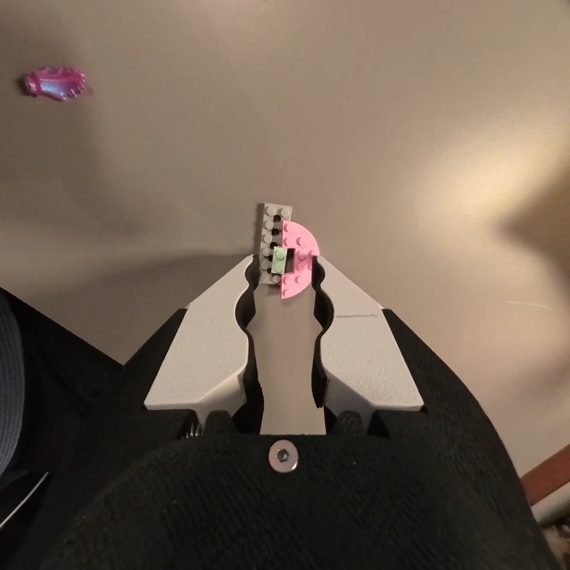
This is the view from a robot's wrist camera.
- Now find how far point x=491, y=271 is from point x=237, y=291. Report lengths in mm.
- 176 mm
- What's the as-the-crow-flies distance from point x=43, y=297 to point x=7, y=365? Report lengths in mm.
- 119 mm
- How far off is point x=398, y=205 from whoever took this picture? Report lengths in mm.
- 154 mm
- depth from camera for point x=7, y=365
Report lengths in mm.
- 213 mm
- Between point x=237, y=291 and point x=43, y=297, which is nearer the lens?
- Point x=237, y=291
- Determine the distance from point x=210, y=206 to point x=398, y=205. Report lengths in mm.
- 113 mm
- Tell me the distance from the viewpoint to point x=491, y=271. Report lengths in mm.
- 173 mm
